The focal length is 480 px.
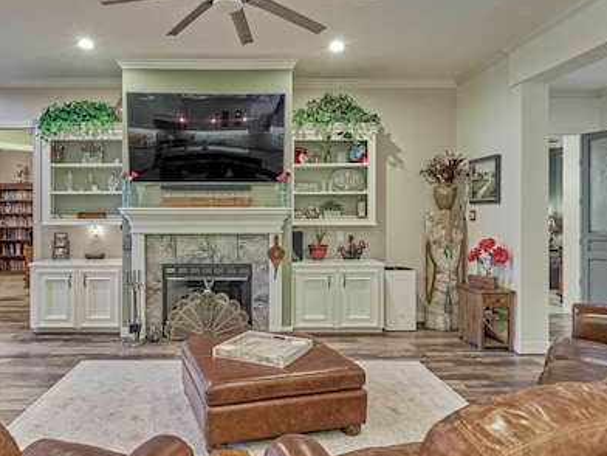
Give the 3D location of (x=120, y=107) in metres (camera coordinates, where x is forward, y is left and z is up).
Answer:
(5.01, 1.99, 1.30)

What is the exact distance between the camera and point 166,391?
341cm

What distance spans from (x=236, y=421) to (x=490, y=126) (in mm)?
4054

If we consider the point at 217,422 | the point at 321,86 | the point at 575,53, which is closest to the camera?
the point at 217,422

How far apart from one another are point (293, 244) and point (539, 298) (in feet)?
7.99

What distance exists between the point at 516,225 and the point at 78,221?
446 cm

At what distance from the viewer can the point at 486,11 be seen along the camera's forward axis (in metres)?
3.88

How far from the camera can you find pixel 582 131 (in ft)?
20.8

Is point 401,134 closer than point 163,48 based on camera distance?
No

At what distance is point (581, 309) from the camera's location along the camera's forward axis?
11.4 ft

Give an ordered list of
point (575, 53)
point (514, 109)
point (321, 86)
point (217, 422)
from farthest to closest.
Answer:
point (321, 86) > point (514, 109) > point (575, 53) > point (217, 422)

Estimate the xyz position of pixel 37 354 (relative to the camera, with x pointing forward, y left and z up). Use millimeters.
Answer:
(4199, 2433, -1156)

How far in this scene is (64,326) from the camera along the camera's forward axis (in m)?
4.88

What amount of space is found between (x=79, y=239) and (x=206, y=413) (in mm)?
3695

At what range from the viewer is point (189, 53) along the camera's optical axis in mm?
4607

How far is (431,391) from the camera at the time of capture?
3607 mm

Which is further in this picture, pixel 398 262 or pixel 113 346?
pixel 398 262

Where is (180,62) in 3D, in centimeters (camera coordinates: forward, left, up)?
(478, 126, 168)

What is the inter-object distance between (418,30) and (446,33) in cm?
28

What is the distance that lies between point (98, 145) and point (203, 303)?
220 centimetres

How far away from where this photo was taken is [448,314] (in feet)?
18.1

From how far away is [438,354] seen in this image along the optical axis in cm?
461

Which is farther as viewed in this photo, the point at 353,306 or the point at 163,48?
the point at 353,306
